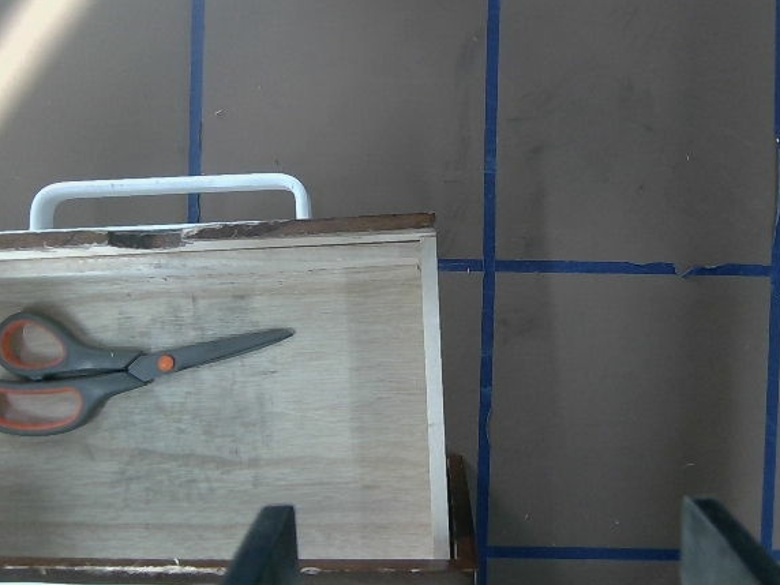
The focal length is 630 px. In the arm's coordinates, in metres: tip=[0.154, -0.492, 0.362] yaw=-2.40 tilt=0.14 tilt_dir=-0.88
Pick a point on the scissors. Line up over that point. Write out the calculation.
Scissors: pixel (72, 377)
Where the gripper would land: (454, 371)
Error right in the image ≈ -0.242 m
Error up in the image ≈ 0.014 m
Image right, in the arm's axes = (cos(yaw), sin(yaw)) = (cos(-2.40), sin(-2.40)) = (-0.737, -0.675)
Image up, in the arm's axes = (-sin(yaw), cos(yaw)) = (0.675, -0.737)
Move = error right × image right + error up × image up = -0.242 × (-0.737, -0.675) + 0.014 × (0.675, -0.737) = (0.188, 0.153) m
New position = tip + move = (0.154, -0.492) + (0.188, 0.153) = (0.342, -0.339) m
Length of the move = √(0.188² + 0.153²) = 0.242 m
Lined up to begin with (within 0.02 m)? 0.242 ≥ 0.02, so no
